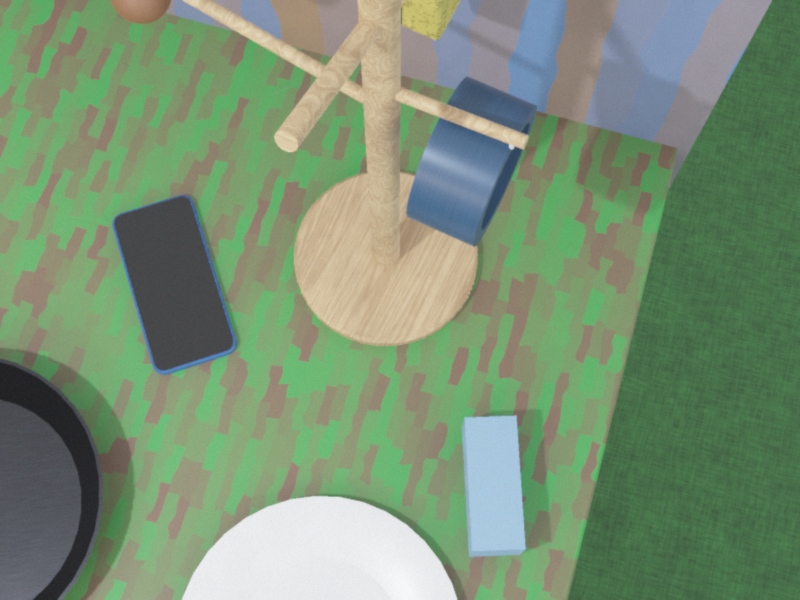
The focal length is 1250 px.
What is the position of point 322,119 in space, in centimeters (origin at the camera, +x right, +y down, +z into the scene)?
(-7.0, -16.2, 112.3)

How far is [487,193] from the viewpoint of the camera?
769 millimetres

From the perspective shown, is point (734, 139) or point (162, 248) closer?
point (162, 248)

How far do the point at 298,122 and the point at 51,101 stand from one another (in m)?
0.581

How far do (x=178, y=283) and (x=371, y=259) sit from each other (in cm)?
16.6

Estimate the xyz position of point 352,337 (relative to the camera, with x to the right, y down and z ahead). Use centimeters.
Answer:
(-4.0, 3.2, 105.1)

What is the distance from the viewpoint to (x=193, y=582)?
0.988 meters

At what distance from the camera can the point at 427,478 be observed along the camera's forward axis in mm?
1028

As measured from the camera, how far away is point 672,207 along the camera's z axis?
2035 millimetres

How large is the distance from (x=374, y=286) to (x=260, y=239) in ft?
0.366

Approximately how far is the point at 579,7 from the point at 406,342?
308 mm

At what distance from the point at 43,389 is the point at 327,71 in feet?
1.586

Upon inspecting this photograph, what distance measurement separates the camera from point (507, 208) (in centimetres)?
109.8

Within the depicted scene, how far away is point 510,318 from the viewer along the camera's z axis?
1.068 meters

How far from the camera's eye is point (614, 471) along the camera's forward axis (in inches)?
75.09

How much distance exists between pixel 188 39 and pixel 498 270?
35.8 centimetres

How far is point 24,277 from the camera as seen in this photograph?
3.537 feet

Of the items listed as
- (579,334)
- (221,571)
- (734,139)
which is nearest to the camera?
(221,571)

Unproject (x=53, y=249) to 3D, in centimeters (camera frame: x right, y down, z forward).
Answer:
(-30.1, -4.4, 108.6)

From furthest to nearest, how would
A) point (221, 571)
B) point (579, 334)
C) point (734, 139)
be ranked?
1. point (734, 139)
2. point (579, 334)
3. point (221, 571)

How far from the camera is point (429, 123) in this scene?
3.682 ft

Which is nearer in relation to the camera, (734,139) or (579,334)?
(579,334)
